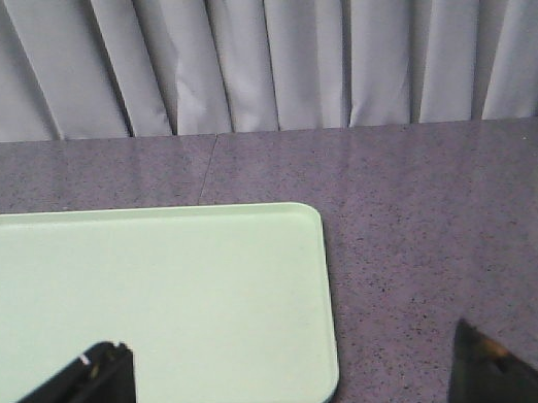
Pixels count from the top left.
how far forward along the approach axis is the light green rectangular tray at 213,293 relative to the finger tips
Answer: The light green rectangular tray at 213,293: 29.7 centimeters.
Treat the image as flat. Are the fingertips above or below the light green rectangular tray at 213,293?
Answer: In the image, the fingertips are below the light green rectangular tray at 213,293.
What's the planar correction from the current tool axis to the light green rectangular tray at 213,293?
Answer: Move 6.1 centimeters to the left and 13.1 centimeters down.
